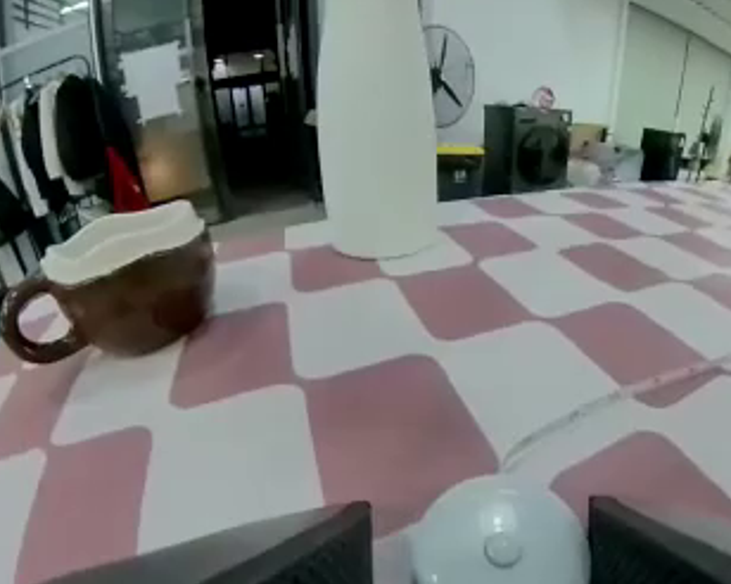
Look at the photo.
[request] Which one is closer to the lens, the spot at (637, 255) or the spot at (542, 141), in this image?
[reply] The spot at (637, 255)
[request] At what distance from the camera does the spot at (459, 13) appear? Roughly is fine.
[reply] ~246 cm
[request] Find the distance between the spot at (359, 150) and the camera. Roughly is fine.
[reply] ~25 cm
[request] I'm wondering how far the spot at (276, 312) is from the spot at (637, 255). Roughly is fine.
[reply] ~29 cm
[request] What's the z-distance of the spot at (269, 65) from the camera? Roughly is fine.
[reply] ~290 cm
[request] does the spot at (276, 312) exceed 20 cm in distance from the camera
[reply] Yes
